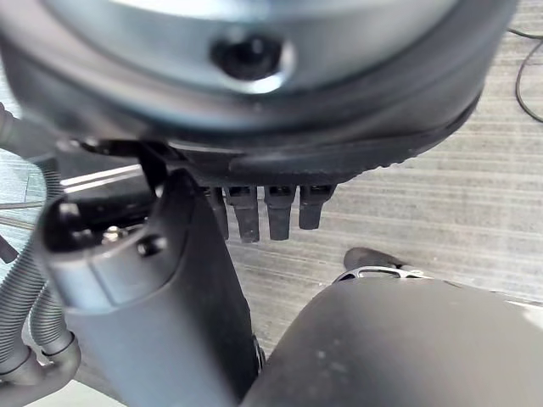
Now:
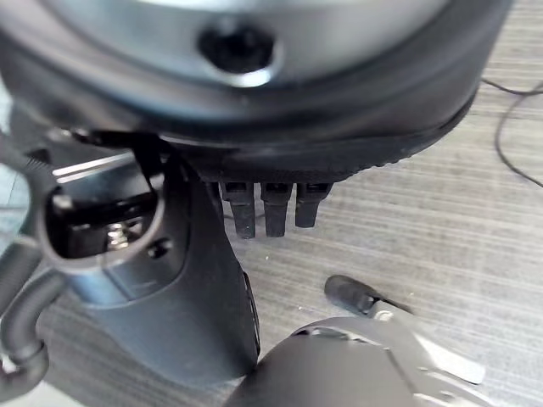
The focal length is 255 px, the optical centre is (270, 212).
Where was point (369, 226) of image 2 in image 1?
[386, 194]
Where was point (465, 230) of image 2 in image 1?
[488, 187]
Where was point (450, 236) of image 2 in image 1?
[473, 196]
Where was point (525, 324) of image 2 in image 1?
out of view
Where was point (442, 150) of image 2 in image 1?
hidden
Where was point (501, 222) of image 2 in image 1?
[526, 175]
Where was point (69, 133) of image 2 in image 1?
moved
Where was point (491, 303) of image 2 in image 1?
[520, 261]
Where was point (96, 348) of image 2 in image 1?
hidden
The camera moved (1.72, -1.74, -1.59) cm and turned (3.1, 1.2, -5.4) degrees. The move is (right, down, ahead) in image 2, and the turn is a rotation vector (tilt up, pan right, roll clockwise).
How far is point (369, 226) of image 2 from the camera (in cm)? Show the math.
In image 1: (386, 194)
Lens distortion: small
With the camera's turn undone = (386, 194) rotated by (-3.1, -1.2, 5.4) degrees = (380, 219)
Shift in x = 380 - 369 = 11 px
Pixels from centre = 380 - 270 = 110 px
Depth = (focal length * move right - pixels from centre * move ahead) / shift = (255 * 1.72 - 110 * (-1.59)) / 11 = (438.6 - (-174.9)) / 11 = 613.5 / 11 = 55.8 cm
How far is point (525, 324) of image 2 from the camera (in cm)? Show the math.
In image 1: out of view, so can't triangulate
Estimated depth ≈ 47.8 cm
